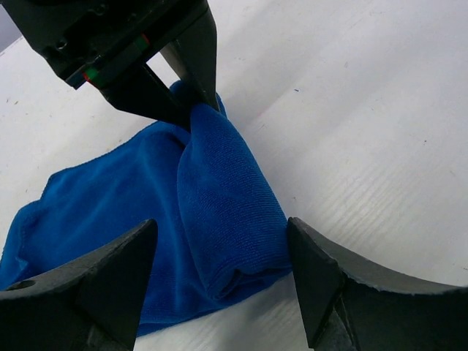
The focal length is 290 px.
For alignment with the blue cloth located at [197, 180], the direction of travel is left.
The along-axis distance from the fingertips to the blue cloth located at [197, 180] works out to 20 millimetres.
